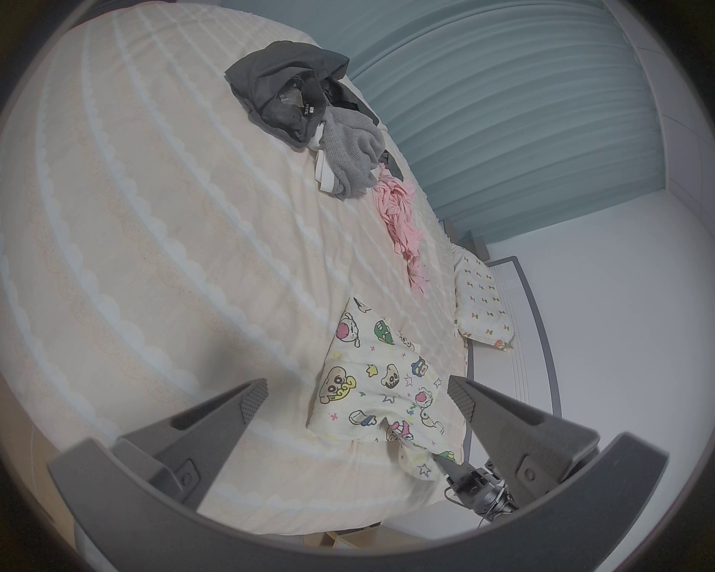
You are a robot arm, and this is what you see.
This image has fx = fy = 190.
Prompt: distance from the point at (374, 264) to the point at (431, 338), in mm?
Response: 317 millimetres.

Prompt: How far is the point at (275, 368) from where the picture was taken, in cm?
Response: 19 centimetres.

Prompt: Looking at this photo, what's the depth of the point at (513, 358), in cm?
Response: 81 centimetres.

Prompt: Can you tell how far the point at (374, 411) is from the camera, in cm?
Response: 21 centimetres.

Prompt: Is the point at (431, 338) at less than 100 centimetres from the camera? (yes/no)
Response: Yes.

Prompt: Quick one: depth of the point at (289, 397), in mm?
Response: 188 millimetres.

